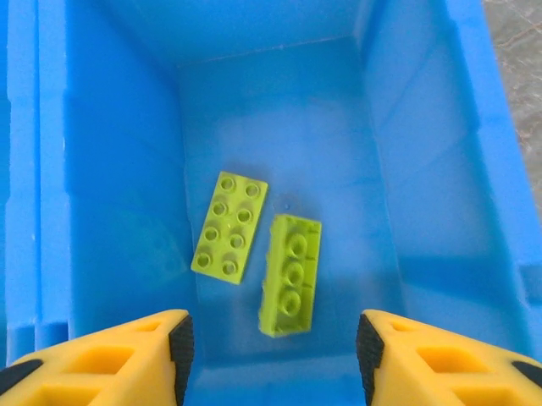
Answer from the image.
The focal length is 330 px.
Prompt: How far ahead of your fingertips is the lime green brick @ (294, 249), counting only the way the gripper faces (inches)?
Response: 3.2

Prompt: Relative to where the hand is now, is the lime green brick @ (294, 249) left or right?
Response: right

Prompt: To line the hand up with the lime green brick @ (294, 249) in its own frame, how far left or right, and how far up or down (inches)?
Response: right by 0.4 and down by 1.2

